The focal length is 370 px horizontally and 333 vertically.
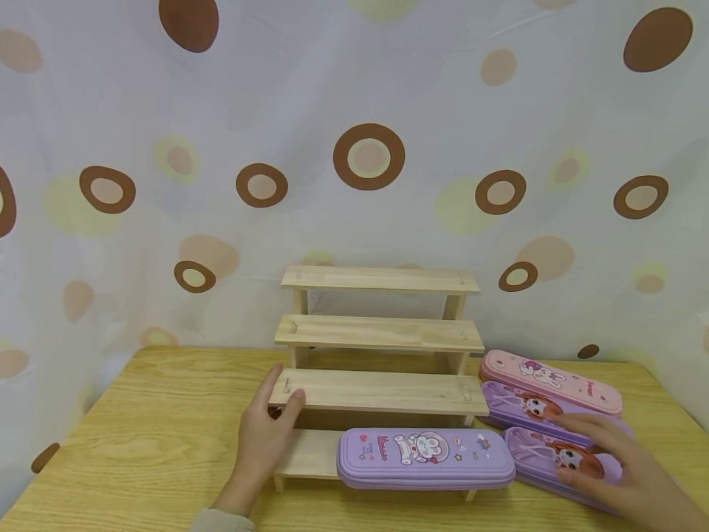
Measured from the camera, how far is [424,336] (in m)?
0.527

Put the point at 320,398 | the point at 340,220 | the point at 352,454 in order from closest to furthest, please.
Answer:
the point at 352,454 → the point at 320,398 → the point at 340,220

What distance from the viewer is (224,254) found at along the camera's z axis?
60.7 cm

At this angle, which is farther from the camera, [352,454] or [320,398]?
[320,398]

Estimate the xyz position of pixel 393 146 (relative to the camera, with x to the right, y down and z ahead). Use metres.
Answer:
(0.054, -0.184, 0.508)

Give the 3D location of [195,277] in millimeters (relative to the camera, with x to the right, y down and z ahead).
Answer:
(-273, 22, 623)

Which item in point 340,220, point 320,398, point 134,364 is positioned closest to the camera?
point 320,398

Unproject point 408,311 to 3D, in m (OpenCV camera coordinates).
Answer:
(0.096, 0.089, 0.650)

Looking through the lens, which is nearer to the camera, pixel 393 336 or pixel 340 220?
pixel 393 336

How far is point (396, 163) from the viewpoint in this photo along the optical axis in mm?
523

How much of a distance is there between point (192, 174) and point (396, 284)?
34.4 cm

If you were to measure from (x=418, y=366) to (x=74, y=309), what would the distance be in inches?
22.94

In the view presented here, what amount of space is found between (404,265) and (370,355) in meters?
0.228

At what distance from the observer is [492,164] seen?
1.754ft

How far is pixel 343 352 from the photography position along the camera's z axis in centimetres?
74.6

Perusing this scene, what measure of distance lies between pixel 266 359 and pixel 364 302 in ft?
0.790

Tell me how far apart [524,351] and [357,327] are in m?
0.426

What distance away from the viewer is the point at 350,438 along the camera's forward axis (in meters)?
0.463

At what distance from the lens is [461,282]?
558mm

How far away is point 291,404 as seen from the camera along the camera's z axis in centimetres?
47.4

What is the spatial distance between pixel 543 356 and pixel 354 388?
46.5 cm

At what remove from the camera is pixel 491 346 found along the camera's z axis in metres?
0.763
